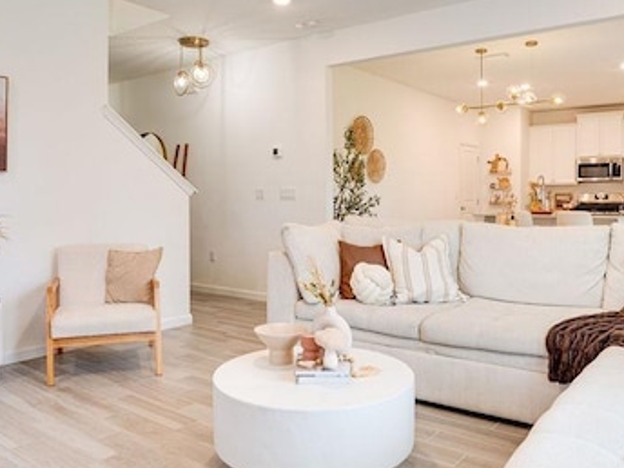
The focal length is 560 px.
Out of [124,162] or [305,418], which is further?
[124,162]

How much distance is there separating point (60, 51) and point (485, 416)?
383cm

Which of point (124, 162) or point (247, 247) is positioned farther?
point (247, 247)

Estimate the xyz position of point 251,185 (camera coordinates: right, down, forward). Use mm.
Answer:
(-690, -553, 6327)

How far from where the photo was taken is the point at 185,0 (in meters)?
4.64

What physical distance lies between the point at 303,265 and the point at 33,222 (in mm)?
2042

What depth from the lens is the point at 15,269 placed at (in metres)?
3.97

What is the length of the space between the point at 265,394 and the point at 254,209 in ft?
14.0

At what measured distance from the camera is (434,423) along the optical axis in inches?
114

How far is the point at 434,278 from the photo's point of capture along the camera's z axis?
3.46 meters

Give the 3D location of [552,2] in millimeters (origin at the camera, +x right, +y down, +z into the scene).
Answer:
(1854, -1790, 4258)

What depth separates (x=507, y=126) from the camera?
9.67m

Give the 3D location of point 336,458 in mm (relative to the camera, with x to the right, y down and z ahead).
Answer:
(86, 790, 2023)

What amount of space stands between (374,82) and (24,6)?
442 centimetres

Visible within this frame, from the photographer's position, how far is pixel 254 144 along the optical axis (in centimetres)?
625

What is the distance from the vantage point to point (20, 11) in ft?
12.9

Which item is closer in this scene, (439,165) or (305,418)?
(305,418)

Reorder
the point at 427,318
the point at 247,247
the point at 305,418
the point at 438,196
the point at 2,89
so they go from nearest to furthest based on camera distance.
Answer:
the point at 305,418, the point at 427,318, the point at 2,89, the point at 247,247, the point at 438,196

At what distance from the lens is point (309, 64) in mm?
5723

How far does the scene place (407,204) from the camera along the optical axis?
8079 mm

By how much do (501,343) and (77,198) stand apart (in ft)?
10.6

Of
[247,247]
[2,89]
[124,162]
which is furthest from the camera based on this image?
[247,247]

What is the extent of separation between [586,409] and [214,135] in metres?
5.63
